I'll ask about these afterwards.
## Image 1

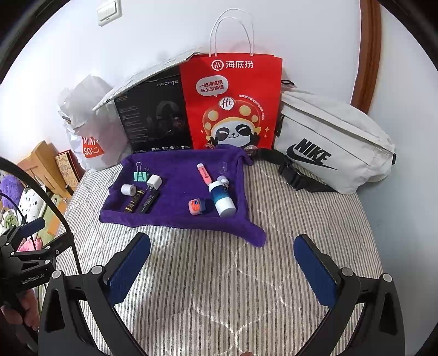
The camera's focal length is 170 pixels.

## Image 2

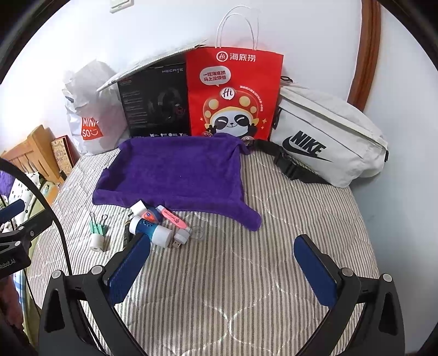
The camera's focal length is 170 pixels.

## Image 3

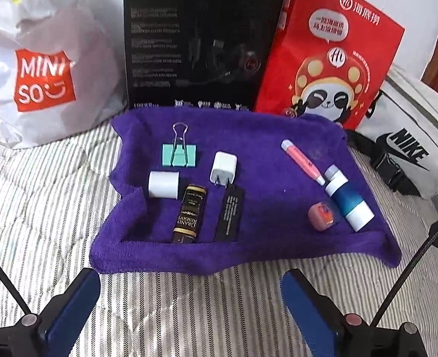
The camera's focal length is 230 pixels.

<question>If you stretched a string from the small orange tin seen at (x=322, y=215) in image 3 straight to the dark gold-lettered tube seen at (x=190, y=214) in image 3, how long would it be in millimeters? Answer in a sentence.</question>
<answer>distance from the small orange tin seen at (x=322, y=215) in image 3 to the dark gold-lettered tube seen at (x=190, y=214) in image 3 is roughly 157mm</answer>
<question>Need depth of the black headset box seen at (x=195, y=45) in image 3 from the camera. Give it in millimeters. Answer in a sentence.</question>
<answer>The camera is separated from the black headset box seen at (x=195, y=45) in image 3 by 285mm.</answer>
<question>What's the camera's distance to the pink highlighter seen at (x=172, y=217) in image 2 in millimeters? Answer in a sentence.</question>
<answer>The depth of the pink highlighter seen at (x=172, y=217) in image 2 is 313mm.</answer>
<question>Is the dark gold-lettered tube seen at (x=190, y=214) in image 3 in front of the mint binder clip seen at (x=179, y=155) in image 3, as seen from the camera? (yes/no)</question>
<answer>Yes</answer>
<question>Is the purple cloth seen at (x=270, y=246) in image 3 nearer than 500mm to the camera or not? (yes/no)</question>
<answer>Yes</answer>
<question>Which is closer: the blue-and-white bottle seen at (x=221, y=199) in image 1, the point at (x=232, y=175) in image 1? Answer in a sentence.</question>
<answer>Comparing the blue-and-white bottle seen at (x=221, y=199) in image 1 with the point at (x=232, y=175) in image 1, the nearer to the camera is the blue-and-white bottle seen at (x=221, y=199) in image 1.</answer>
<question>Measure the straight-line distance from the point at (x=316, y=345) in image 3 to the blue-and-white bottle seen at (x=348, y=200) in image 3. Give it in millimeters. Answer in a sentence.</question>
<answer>The Euclidean distance from the point at (x=316, y=345) in image 3 to the blue-and-white bottle seen at (x=348, y=200) in image 3 measures 239mm.</answer>
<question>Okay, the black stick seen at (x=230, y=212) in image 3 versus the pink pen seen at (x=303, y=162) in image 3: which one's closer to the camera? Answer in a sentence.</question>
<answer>Measured from the camera, the closer of the black stick seen at (x=230, y=212) in image 3 and the pink pen seen at (x=303, y=162) in image 3 is the black stick.</answer>
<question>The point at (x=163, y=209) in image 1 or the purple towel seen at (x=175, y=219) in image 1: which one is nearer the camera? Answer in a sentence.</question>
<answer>Of the point at (x=163, y=209) in image 1 and the purple towel seen at (x=175, y=219) in image 1, the shallower in depth is the purple towel seen at (x=175, y=219) in image 1.</answer>
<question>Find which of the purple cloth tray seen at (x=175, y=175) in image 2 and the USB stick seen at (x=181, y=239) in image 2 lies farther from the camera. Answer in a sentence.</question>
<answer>In terms of distance to the camera, between the purple cloth tray seen at (x=175, y=175) in image 2 and the USB stick seen at (x=181, y=239) in image 2 the larger belongs to the purple cloth tray.</answer>
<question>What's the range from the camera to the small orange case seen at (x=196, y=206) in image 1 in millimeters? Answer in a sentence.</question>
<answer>From where the picture was taken, the small orange case seen at (x=196, y=206) in image 1 is about 343mm away.</answer>
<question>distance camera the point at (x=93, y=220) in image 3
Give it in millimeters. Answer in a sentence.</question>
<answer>The camera sees the point at (x=93, y=220) in image 3 at a depth of 227mm.</answer>
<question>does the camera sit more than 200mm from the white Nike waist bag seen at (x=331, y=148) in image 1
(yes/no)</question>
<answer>Yes</answer>
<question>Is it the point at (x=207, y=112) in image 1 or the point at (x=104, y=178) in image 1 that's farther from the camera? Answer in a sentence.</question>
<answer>Of the point at (x=207, y=112) in image 1 and the point at (x=104, y=178) in image 1, the one farther from the camera is the point at (x=104, y=178) in image 1.</answer>
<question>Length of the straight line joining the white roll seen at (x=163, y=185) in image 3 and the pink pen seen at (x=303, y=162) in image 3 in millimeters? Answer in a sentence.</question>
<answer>The pink pen seen at (x=303, y=162) in image 3 lies at a distance from the white roll seen at (x=163, y=185) in image 3 of about 205mm.</answer>
